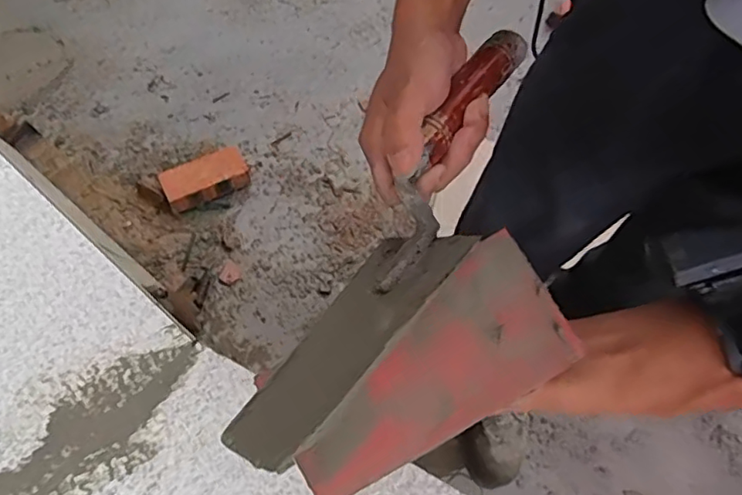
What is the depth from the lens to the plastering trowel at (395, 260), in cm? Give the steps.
Opposite edges: (524, 38), (252, 464)
Physical size across the view ≈ 32.6 cm
Size in the image = √((524 − 252)² + (464 − 38)²) = 505 px
Focal length ≈ 570 px
Depth = focal length × physical size / size in the image = 570 × 32.6 / 505 = 36.8 cm
